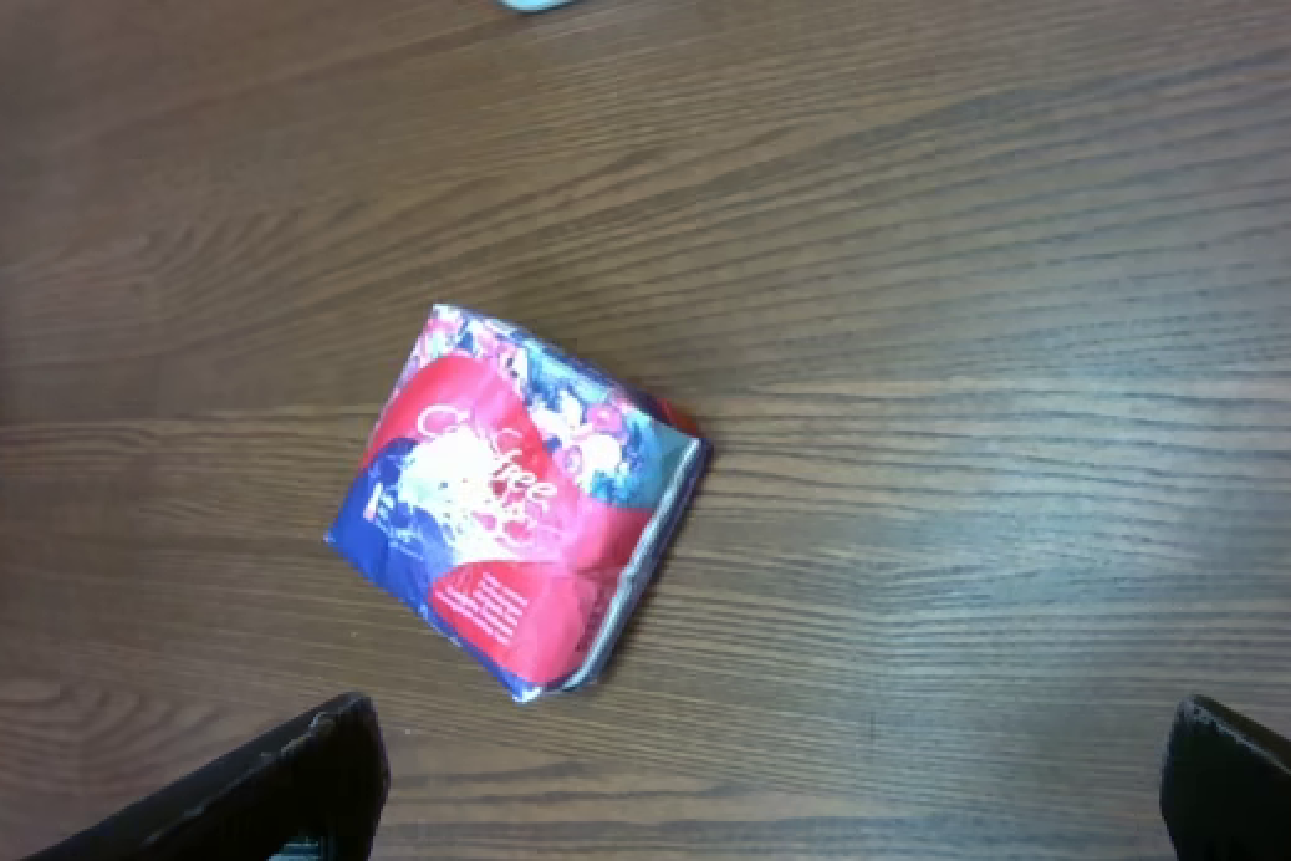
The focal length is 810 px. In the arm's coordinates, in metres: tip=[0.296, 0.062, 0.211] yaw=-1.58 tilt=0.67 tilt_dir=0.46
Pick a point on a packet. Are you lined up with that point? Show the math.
Packet: at (518, 496)
Going straight down, the gripper lands at: (970, 628)
Gap right in the image: about -0.161 m
Gap up in the image: about 0.049 m
Image right, in the arm's axes = (cos(yaw), sin(yaw)) = (cos(-1.58), sin(-1.58)) = (-0.009, -1.000)
Image up, in the arm's axes = (-sin(yaw), cos(yaw)) = (1.000, -0.009)
Move = gap right * image right + gap up * image up = -0.161 * (-0.009, -1.000) + 0.049 * (1.000, -0.009) = (0.050, 0.161) m
New position = tip + move = (0.296, 0.062) + (0.050, 0.161) = (0.346, 0.223) m
Distance to move = sqrt(0.050^2 + 0.161^2) = 0.169 m
Lined up (within 0.02 m)? 0.169 >= 0.02, so no
